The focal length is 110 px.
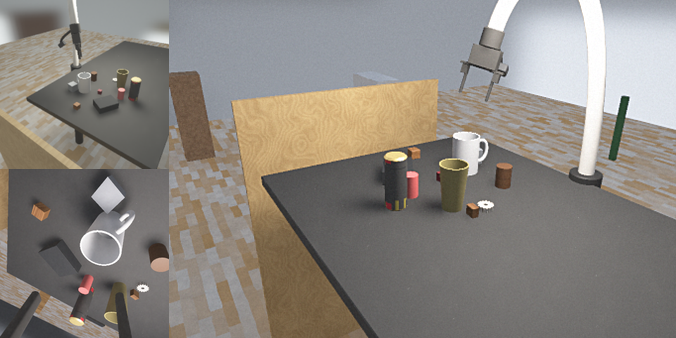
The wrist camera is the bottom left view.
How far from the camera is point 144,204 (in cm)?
22.7

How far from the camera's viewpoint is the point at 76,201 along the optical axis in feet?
0.91

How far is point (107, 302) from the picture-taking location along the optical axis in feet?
1.63

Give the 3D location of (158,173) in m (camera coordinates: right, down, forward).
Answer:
(0.133, -0.146, 0.190)

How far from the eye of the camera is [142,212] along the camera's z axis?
0.24 m

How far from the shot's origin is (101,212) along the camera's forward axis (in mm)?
268

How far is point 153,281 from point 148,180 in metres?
0.28

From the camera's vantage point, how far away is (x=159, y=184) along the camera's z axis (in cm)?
19.8

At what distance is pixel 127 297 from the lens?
0.43m

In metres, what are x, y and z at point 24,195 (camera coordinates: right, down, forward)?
(-0.153, -0.150, 0.320)

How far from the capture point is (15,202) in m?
0.34

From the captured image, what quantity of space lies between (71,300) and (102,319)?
205mm

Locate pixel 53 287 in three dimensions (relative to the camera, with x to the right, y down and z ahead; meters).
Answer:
(-0.144, 0.163, 0.570)

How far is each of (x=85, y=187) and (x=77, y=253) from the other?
196 millimetres

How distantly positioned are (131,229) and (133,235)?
17 mm

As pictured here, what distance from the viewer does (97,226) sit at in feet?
0.64

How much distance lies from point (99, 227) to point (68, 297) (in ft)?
1.58

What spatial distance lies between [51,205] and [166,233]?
0.967 feet
